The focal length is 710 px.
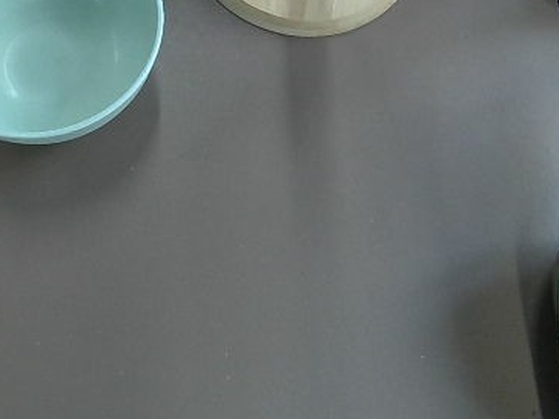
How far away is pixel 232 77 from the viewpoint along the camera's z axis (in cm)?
42.1

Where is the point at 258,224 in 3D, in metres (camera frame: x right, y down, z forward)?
(-0.012, 0.009, 0.402)

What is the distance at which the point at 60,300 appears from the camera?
378 mm

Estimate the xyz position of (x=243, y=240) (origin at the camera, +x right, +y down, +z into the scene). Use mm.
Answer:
(-20, 17, 399)

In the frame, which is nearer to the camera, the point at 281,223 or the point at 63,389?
the point at 63,389

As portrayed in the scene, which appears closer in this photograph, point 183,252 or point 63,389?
point 63,389

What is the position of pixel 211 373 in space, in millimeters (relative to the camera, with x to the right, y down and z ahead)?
(-36, 87, 380)

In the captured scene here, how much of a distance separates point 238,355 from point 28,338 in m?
0.112

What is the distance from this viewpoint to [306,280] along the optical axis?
398 millimetres

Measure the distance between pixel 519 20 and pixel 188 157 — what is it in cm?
22.8

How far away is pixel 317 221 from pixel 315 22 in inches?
4.78

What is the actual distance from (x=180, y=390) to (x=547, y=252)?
21.9cm

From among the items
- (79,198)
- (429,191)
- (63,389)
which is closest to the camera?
(63,389)

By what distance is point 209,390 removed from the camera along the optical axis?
0.378m

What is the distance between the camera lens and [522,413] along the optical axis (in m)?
0.397

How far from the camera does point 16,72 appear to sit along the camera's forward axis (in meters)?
0.392

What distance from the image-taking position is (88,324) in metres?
0.377

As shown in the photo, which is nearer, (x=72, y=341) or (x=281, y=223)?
(x=72, y=341)

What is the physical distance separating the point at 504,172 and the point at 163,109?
0.203 m

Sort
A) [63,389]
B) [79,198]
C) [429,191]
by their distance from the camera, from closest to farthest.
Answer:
[63,389]
[79,198]
[429,191]

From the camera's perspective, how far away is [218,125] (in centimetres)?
41.2

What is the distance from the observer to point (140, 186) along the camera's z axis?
1.305 feet

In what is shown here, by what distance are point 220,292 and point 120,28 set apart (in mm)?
158
